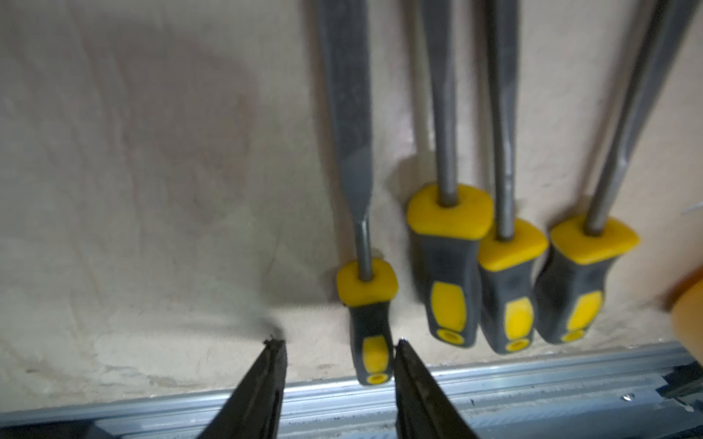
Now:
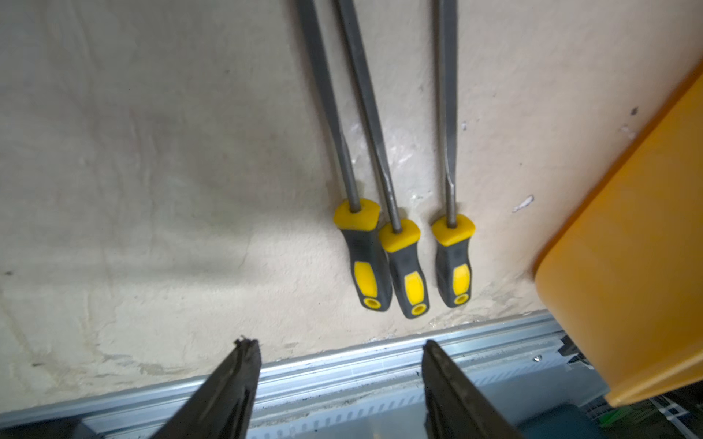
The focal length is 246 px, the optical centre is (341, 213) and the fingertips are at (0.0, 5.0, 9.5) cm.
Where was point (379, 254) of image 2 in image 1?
[473, 273]
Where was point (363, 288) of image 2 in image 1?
[440, 317]
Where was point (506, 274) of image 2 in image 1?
[628, 300]
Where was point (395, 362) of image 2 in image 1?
[449, 390]
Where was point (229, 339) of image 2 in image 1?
[252, 357]
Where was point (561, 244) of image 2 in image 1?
out of view
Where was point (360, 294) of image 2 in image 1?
[432, 323]
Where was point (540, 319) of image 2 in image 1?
[648, 353]
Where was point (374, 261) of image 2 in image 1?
[467, 283]
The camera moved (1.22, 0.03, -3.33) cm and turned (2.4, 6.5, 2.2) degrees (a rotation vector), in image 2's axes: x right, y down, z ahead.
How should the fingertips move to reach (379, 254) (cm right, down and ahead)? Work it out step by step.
In image 1: (473, 273)
Lens distortion: small
Without the rotation = (473, 273) rotated by (-2.4, -6.5, -2.2) degrees = (442, 276)
Disparity in x = 442 − 379 = 63 px
Pixels from centre = 442 − 341 = 101 px
Depth = (focal length × move right − pixels from centre × move ahead) ÷ disparity = (246 × 1.22 − 101 × (-3.33)) ÷ 63 = (300.12 − (-336.33)) ÷ 63 = 636.45 ÷ 63 = 10.1 cm
Right of the camera = (x − centre x) × depth ÷ focal length = (379 − 341) × 10.1 ÷ 246 = 1.6 cm
Down from the camera = (y − centre y) × depth ÷ focal length = (254 − 213) × 10.1 ÷ 246 = 1.7 cm
From the fingertips = (right, down, depth) − fingertips = (1.6, 1.7, 10.1) − (0.0, 5.0, 9.5) = (1.6, -3.3, 0.6) cm
Would the fingertips close on that exact spot? no
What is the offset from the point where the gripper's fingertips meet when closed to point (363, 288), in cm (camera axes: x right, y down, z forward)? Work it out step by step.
In image 1: (440, 317)
Lens distortion: small
Without the rotation = (440, 317) rotated by (-2.4, -6.5, -2.2) degrees = (414, 322)
Disparity in x = 414 − 363 = 51 px
Pixels from centre = 414 − 341 = 73 px
Depth = (focal length × move right − pixels from centre × move ahead) ÷ disparity = (246 × 1.22 − 73 × (-3.33)) ÷ 51 = (300.12 − (-243.09)) ÷ 51 = 543.21 ÷ 51 = 10.7 cm
Right of the camera ≈ 0.9 cm
Down from the camera ≈ 3.0 cm
From the fingertips = (right, down, depth) − fingertips = (0.9, 3.0, 10.7) − (0.0, 5.0, 9.5) = (0.9, -2.0, 1.2) cm
Would the fingertips close on that exact spot? no
